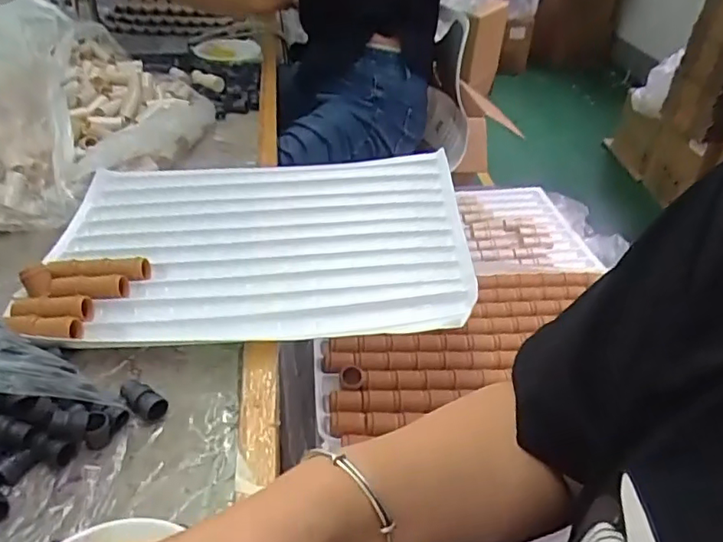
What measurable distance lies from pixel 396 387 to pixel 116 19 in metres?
1.096

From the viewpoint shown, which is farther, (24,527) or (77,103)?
(77,103)

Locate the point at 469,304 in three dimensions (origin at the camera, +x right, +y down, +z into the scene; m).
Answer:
(0.093, 0.029, 0.492)

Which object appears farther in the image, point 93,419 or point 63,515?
point 93,419

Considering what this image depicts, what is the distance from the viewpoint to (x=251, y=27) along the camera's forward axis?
1273 mm

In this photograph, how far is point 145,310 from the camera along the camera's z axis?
54.0cm

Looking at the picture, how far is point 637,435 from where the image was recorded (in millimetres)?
241

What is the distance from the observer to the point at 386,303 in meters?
0.516

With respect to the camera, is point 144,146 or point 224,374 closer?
point 224,374

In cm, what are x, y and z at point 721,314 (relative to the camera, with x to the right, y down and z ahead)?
(13.1, 1.6, 20.7)

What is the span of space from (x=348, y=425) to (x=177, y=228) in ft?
0.960

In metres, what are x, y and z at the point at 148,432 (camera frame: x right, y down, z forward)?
(-0.169, 0.129, 0.452)

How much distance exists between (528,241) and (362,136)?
405 mm

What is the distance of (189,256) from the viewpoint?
0.607 m

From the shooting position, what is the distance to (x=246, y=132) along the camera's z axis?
3.059 ft

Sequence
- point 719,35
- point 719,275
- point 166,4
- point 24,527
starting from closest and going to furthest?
point 719,275 < point 24,527 < point 166,4 < point 719,35

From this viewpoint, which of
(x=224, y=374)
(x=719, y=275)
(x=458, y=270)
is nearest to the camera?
(x=719, y=275)

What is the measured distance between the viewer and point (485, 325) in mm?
731

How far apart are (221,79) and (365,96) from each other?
0.966ft

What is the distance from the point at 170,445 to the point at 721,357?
0.380m

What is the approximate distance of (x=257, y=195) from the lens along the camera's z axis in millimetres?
688

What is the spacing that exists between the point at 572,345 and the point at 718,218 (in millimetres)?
106

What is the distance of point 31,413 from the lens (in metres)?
0.417
